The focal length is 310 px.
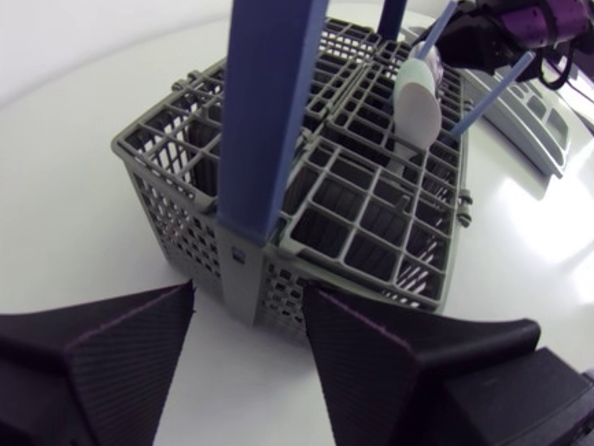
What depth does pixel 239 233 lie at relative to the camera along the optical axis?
0.345ft

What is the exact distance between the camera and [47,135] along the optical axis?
0.261 meters

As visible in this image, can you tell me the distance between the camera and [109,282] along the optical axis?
195 mm

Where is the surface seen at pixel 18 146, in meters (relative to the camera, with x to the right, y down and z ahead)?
(-0.321, -0.088, 0.246)

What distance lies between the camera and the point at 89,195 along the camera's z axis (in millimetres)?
231

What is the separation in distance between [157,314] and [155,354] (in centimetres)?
1.1

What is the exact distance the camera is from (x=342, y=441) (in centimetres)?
7.1

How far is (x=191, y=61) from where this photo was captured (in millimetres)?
369

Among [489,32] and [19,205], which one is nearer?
[489,32]

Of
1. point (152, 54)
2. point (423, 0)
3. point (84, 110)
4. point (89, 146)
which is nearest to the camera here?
point (89, 146)

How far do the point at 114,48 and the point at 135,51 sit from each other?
0.155 feet

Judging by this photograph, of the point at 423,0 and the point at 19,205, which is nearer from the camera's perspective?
the point at 19,205

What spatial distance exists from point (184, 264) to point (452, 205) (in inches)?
6.24

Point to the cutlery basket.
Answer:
(299,191)

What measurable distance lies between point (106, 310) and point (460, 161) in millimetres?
162

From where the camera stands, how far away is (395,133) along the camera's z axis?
14.4 centimetres

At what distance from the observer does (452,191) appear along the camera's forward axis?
0.441ft

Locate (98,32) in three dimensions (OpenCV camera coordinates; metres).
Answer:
(-0.294, -0.293, 0.336)
